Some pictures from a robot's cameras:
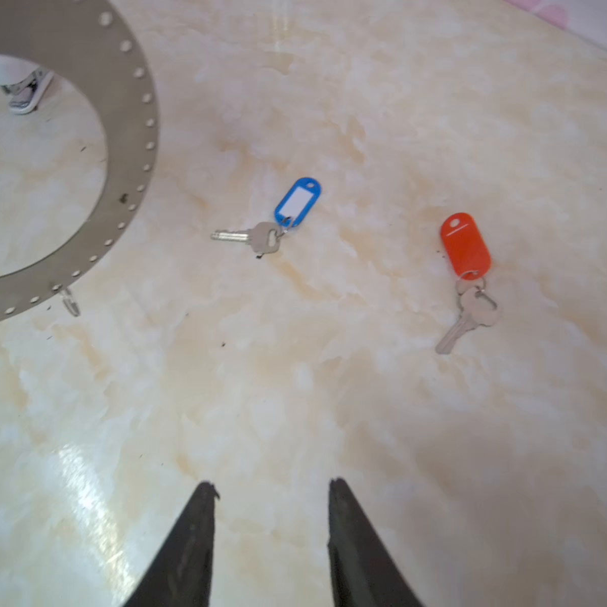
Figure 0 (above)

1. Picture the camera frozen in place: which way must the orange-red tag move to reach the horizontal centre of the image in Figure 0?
left
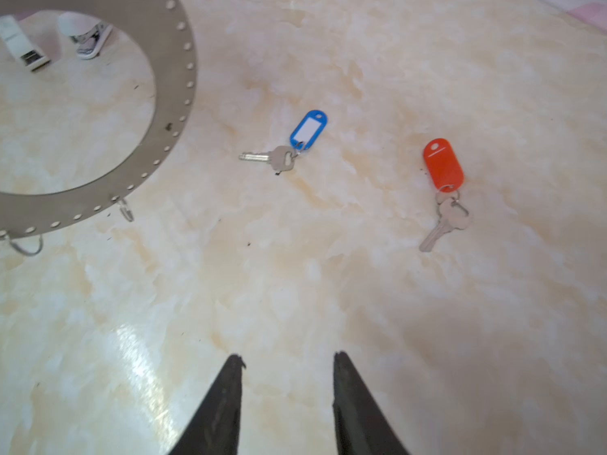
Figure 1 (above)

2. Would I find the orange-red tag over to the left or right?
right
